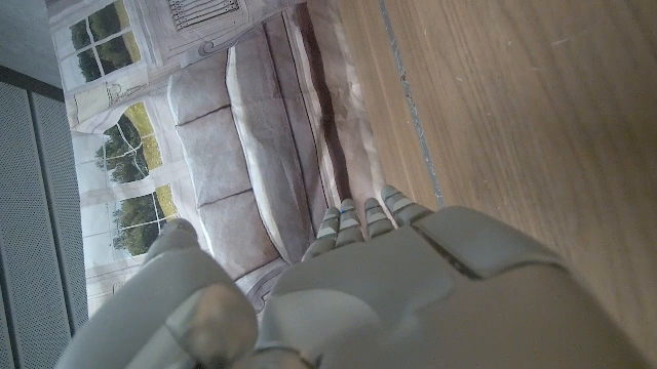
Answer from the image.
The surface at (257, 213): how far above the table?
30.9 centimeters
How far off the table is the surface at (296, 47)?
13.0 centimeters
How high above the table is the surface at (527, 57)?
0.0 centimeters
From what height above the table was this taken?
12.5 centimeters
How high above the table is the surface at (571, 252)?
0.0 centimeters
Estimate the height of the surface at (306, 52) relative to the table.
10.9 centimeters
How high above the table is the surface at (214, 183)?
39.8 centimeters
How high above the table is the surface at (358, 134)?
3.6 centimeters
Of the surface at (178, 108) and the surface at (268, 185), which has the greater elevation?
The surface at (178, 108)
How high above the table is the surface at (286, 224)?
25.5 centimeters
